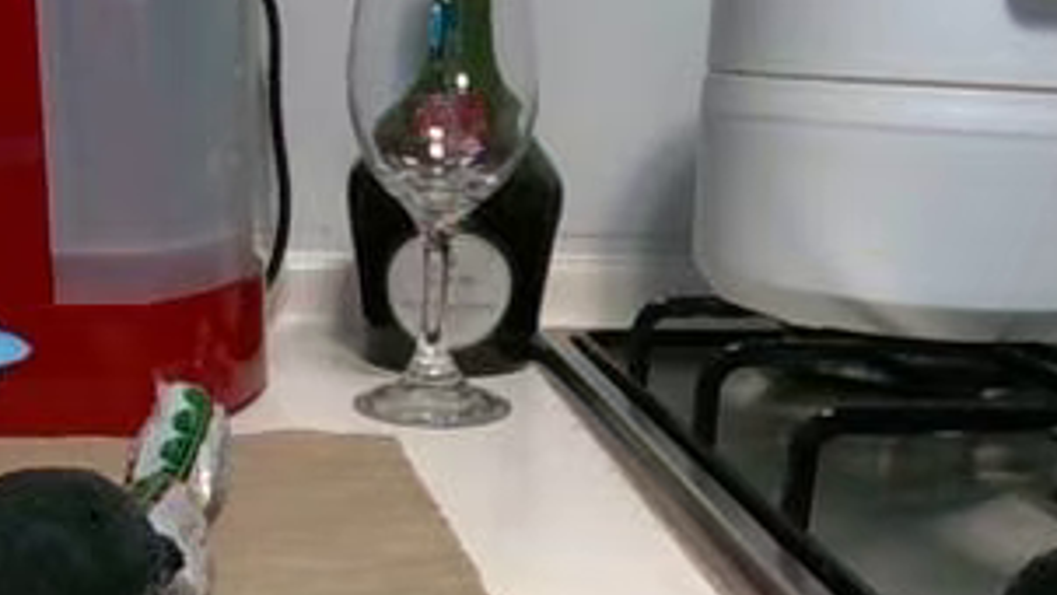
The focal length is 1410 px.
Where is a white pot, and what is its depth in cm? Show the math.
Location: (915, 211)
Endpoints: (919, 334), (933, 89)
Apparent size = sqrt((933 - 919)^2 + (334 - 89)^2) = 245 px
Actual size ≈ 8.8 cm
Distance from the camera = focal length * actual size / apparent size = 1410 * 8.8 / 245 = 50.6 cm
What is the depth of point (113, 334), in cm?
50.5
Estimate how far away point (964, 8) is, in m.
0.49
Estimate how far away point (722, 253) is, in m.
0.57
